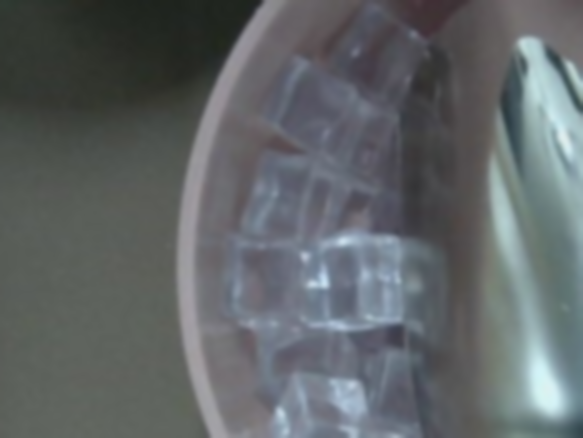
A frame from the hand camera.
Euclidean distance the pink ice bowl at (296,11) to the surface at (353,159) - 0.050 meters
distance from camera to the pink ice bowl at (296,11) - 0.235 meters
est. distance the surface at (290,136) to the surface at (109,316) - 0.090 meters
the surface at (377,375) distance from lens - 0.256 meters
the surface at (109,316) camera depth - 0.309 meters
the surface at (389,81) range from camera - 0.272 meters
